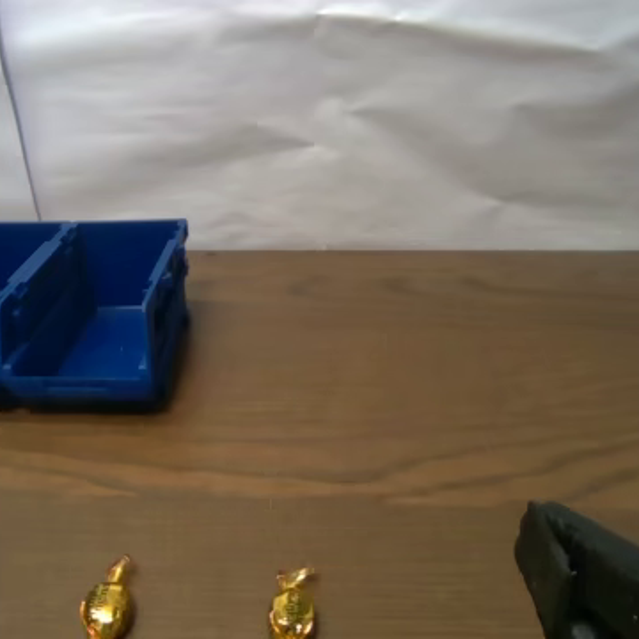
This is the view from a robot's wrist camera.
- the gold candies located at (110, 602) offset left or right (mm; positive means right): -67
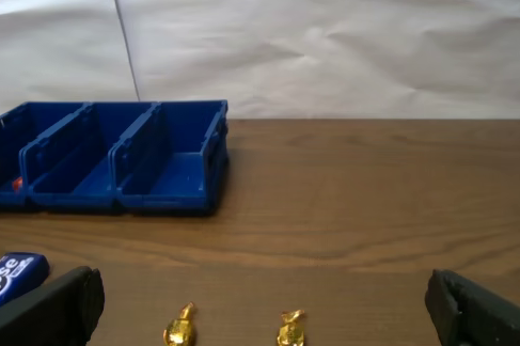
- the gold candies located at (179, 329) offset left or right (mm; positive means right): -69
